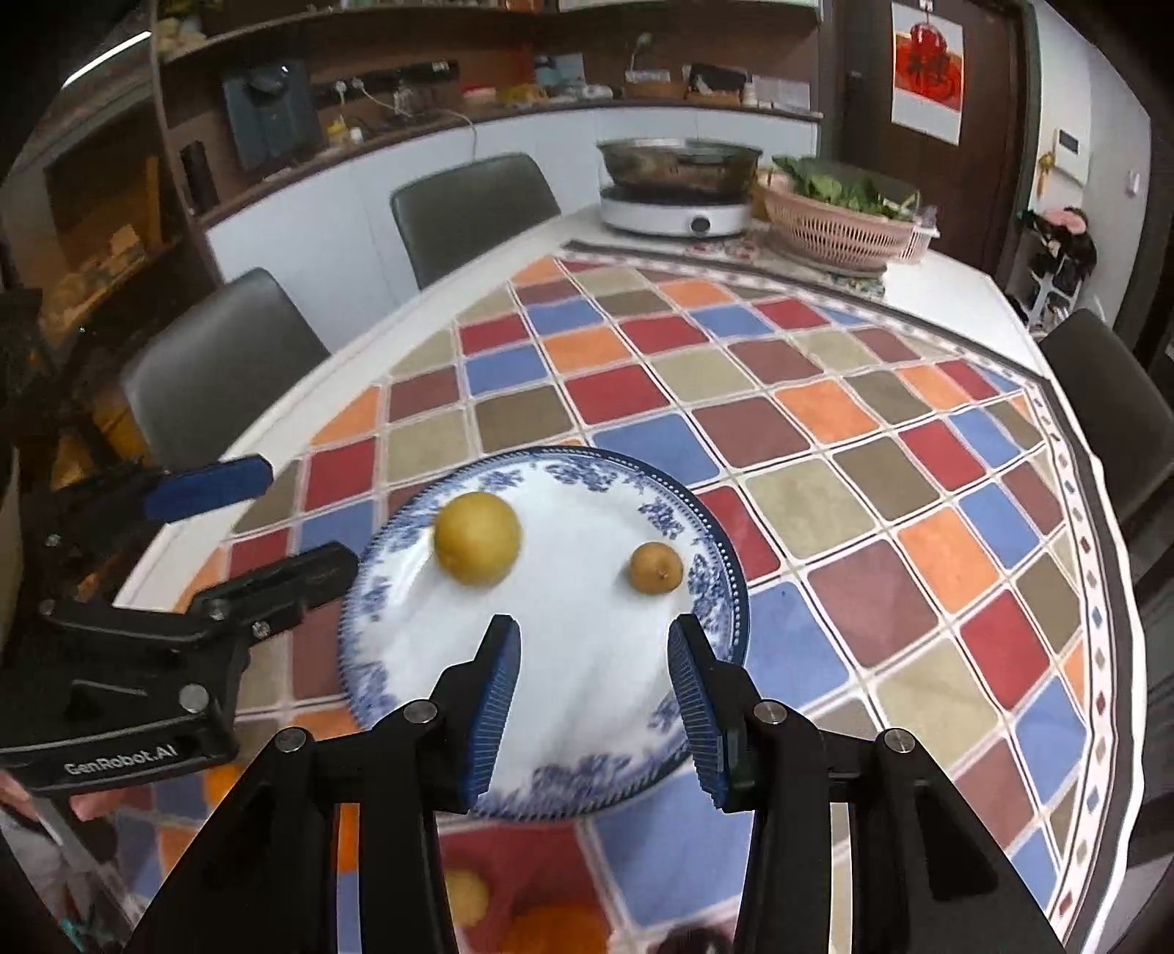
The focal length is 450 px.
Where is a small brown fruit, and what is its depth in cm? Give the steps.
Location: (654, 571)
Endpoints: (629, 568), (682, 568)
Apparent size = 682 - 629 = 53 px
Physical size ≈ 2.7 cm
Distance = focal length × physical size / apparent size = 450 × 2.7 / 53 = 22.9 cm
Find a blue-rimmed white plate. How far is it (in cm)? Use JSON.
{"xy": [593, 726], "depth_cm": 18.9}
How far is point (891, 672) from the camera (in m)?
0.19
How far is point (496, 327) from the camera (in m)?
0.44
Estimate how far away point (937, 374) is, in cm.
35.2
